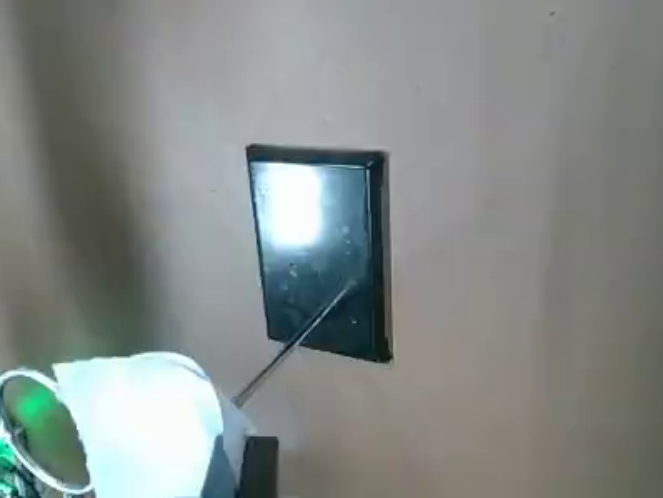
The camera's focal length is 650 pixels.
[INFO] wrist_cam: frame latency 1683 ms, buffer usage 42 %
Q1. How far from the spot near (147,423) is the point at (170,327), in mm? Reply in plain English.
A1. Roughly 598 mm.

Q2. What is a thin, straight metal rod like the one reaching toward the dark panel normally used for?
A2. A thin rod like that is normally used for poking, pressing or probing things.

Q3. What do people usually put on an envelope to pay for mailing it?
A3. A postage stamp

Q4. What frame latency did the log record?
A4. 1683 ms

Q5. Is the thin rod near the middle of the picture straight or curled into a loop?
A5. It's straight

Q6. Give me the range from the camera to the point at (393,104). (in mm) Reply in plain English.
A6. Somewhere near 525 mm.

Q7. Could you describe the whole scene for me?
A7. A dark, glossy rectangular object with a bright reflection on it sits against a plain beige-grey surface. A thin rod reaches toward it from a brightly lit white piece at the lower left, where there is also a white ring and a green glow.

